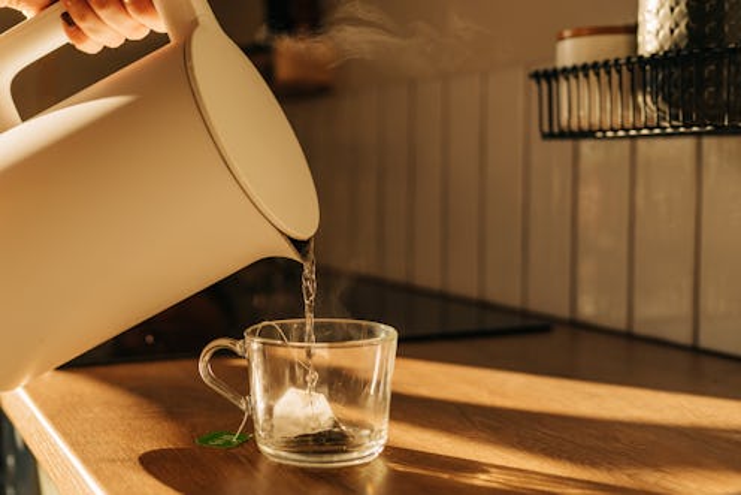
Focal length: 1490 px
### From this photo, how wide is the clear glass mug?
roughly 11.4 centimetres

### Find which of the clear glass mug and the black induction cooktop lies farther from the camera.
the black induction cooktop

